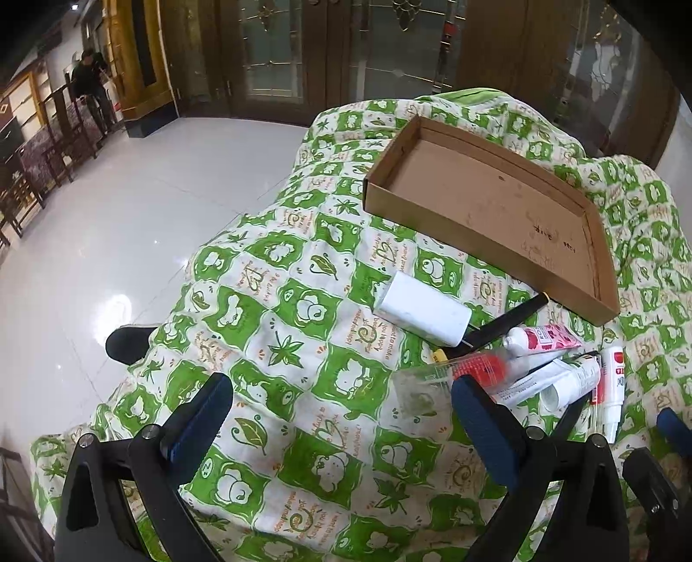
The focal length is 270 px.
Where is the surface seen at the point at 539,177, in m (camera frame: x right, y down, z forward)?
(0.289, -0.174, 0.276)

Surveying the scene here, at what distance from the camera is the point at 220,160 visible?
1.195 meters

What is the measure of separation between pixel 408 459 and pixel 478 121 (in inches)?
17.28

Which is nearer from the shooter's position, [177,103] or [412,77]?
[412,77]

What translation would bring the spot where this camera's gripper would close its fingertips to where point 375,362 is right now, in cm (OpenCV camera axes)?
(2.3, 0.8, 3.9)

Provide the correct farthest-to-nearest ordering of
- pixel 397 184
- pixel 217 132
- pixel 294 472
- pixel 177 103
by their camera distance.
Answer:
pixel 177 103 → pixel 217 132 → pixel 397 184 → pixel 294 472

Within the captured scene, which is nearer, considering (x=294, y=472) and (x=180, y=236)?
(x=294, y=472)

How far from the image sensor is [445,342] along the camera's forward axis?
0.156 metres

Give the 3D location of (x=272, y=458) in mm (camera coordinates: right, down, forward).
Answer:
(-39, 92, 127)

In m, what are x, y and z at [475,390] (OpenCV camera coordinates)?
(0.053, 0.037, 0.091)

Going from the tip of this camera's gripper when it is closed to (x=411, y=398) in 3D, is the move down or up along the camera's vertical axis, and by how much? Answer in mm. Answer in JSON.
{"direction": "down", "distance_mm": 31}

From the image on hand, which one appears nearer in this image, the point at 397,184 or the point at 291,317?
the point at 291,317

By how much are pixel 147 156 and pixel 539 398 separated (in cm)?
227.3

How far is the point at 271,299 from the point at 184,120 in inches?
101.01

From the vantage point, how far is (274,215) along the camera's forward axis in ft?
0.822

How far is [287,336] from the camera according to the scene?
17.2 centimetres

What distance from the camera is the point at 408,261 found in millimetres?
216

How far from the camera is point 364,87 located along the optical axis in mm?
1015

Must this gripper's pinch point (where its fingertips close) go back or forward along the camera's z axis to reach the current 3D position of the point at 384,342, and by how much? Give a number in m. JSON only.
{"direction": "forward", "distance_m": 0.047}

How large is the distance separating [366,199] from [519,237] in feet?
0.575

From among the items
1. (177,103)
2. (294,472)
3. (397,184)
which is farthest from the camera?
(177,103)

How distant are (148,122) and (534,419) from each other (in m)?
2.860

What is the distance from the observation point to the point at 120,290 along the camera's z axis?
2.507ft

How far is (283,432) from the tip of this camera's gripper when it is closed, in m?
0.058

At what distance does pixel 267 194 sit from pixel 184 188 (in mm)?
492

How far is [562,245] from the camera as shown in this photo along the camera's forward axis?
24.2 cm

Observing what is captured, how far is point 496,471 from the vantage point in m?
0.062
